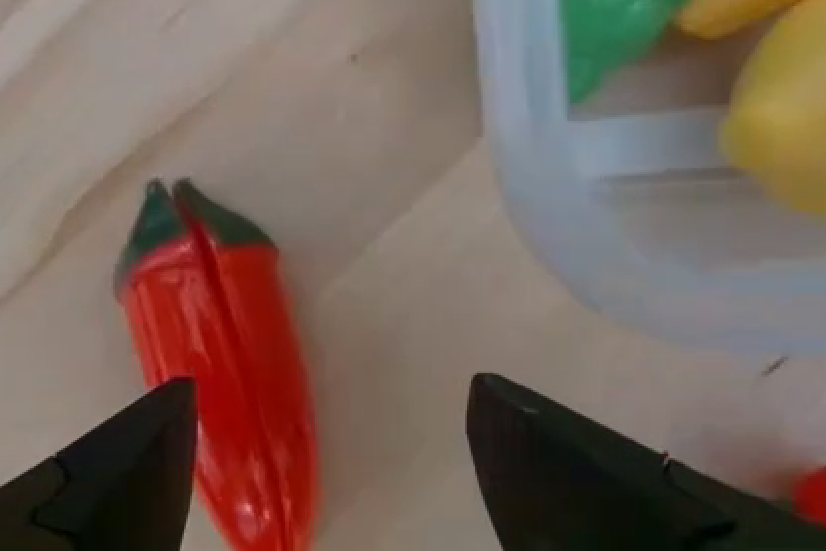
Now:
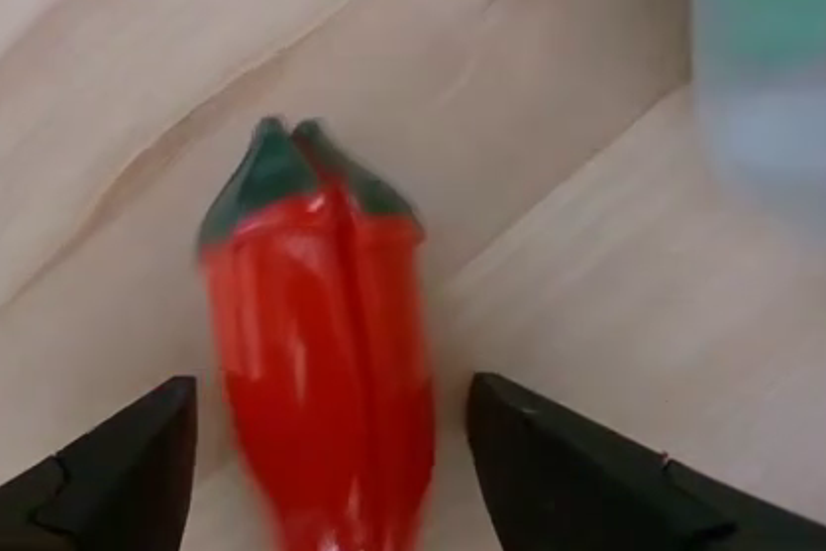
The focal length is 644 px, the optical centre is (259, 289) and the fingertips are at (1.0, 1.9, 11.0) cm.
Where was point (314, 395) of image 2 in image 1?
[203, 379]
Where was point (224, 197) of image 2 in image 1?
[127, 243]
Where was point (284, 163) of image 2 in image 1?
[163, 216]
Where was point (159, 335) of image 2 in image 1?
[102, 342]
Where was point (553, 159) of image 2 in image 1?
[399, 190]
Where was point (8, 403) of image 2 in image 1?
out of view
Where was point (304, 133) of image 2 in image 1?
[178, 191]
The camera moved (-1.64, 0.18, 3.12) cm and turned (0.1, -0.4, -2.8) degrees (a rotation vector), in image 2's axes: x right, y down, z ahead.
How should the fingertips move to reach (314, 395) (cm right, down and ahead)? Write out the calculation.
Same point in image 1: (203, 379)
Lens distortion: small
With the camera's turn undone = (203, 379) rotated by (-0.1, 0.4, 2.8) degrees = (203, 377)
Disparity in x = 203 - 314 = -111 px
Pixels from centre = 203 - 259 = -56 px
Depth = (focal length · move right - pixels from centre · move ahead) / disparity = (644 · (-1.64) - (-56) · 3.12) / (-111) = (-1056.16 - (-174.72)) / (-111) = -881.44 / (-111) = 7.9 cm
Right of the camera = (x - centre x) · depth / focal length = (314 - 259) · 7.9 / 644 = 0.7 cm
Down from the camera = (y - centre y) · depth / focal length = (395 - 289) · 7.9 / 644 = 1.3 cm
From the fingertips = (right, down, depth) - fingertips = (0.7, 1.3, 7.9) - (1.0, 1.9, 11.0) = (-0.3, -0.6, -3.1) cm
If I closed now, would that point be between the fingertips? maybe
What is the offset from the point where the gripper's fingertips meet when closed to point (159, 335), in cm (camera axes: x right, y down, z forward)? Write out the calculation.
Same point in image 1: (102, 342)
Lens distortion: small
With the camera's turn undone = (102, 342) rotated by (-0.1, 0.4, 2.8) degrees = (104, 335)
Disparity in x = 104 - 159 = -55 px
Pixels from centre = 104 - 259 = -155 px
Depth = (focal length · move right - pixels from centre · move ahead) / disparity = (644 · (-1.64) - (-155) · 3.12) / (-55) = (-1056.16 - (-483.6)) / (-55) = -572.56 / (-55) = 10.4 cm
Right of the camera = (x - centre x) · depth / focal length = (159 - 259) · 10.4 / 644 = -1.6 cm
Down from the camera = (y - centre y) · depth / focal length = (335 - 289) · 10.4 / 644 = 0.7 cm
From the fingertips = (right, down, depth) - fingertips = (-1.6, 0.7, 10.4) - (1.0, 1.9, 11.0) = (-2.6, -1.2, -0.6) cm
If I closed now, would that point be between the fingertips? maybe
